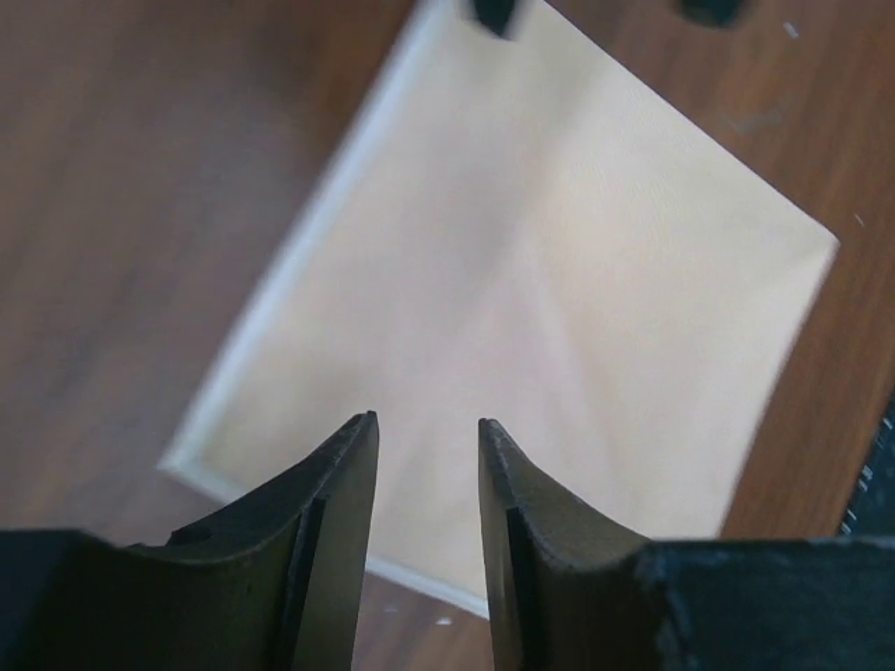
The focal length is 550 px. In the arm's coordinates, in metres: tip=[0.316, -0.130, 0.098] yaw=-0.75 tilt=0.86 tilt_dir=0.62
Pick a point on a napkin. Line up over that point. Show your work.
Napkin: pixel (560, 322)
Spot straight below the gripper: (388, 397)
Gap right in the image ≈ 0.080 m
Gap up in the image ≈ 0.033 m
Image right, in the arm's axes = (cos(yaw), sin(yaw)) = (cos(-0.75), sin(-0.75)) = (0.732, -0.682)
Image up, in the arm's axes = (-sin(yaw), cos(yaw)) = (0.682, 0.732)
Move = gap right × image right + gap up × image up = 0.080 × (0.732, -0.682) + 0.033 × (0.682, 0.732) = (0.081, -0.030) m
Target = tip + move = (0.316, -0.130) + (0.081, -0.030) = (0.397, -0.160) m
Distance to move = √(0.081² + (-0.030)²) = 0.086 m
Already lined up (within 0.02 m)? 0.086 ≥ 0.02, so no
